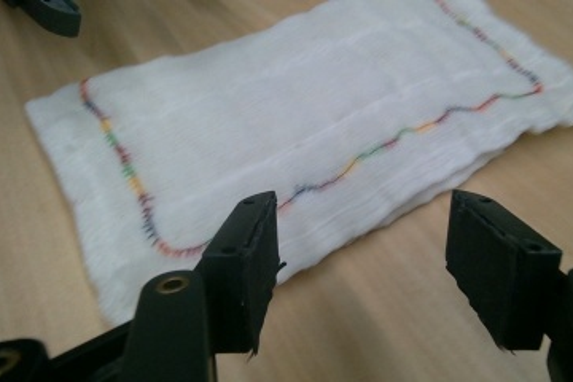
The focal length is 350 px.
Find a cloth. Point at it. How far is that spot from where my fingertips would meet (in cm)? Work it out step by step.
Where the fingertips would meet: pixel (361, 211), depth ≈ 11.2 cm
Cloth: pixel (347, 110), depth ≈ 18.5 cm
Forward = object depth - fingertip depth = 18.5 - 11.2 = 7.3 cm
Right of the fingertips ≈ -0.1 cm
Down from the fingertips ≈ -4.9 cm
Total distance = sqrt(forward^2 + right^2 + down^2) = sqrt(7.3^2 + (-0.1)^2 + (-4.9)^2) = 8.8 cm
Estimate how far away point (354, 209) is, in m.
0.159
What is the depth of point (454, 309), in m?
0.144
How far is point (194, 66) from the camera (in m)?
0.206
